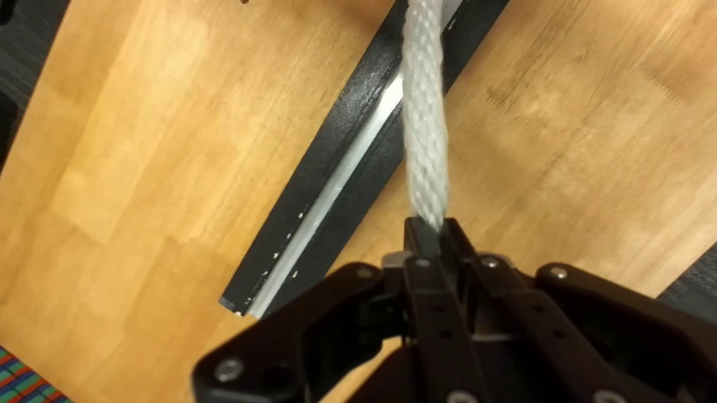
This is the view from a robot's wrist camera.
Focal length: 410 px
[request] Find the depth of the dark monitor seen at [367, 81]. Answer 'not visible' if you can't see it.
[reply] not visible
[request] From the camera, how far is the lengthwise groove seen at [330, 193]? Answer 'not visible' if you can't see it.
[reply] Roughly 33.4cm.
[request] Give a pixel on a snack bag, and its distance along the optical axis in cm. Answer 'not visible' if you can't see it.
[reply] not visible
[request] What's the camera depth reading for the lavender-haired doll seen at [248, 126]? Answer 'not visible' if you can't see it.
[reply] not visible
